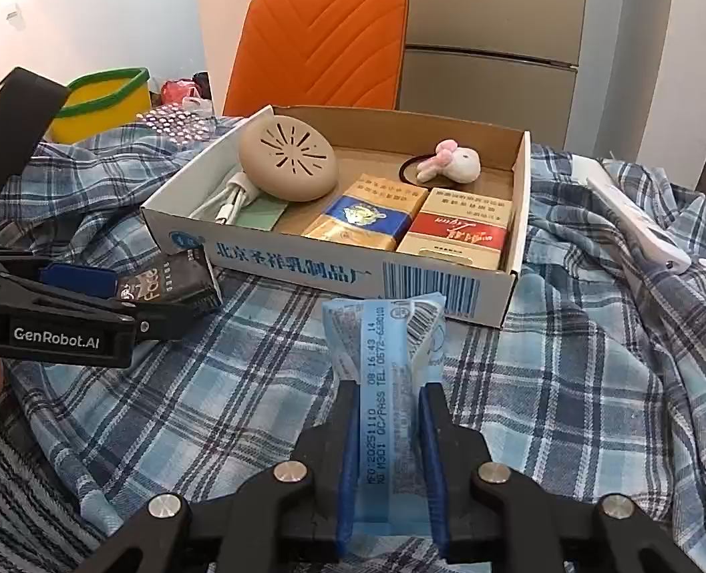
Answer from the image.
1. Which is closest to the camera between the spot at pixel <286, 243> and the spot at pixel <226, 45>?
spot at pixel <286, 243>
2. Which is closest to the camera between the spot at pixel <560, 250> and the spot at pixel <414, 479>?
spot at pixel <414, 479>
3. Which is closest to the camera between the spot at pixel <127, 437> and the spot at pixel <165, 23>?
spot at pixel <127, 437>
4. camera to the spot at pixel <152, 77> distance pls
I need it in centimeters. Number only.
265.8
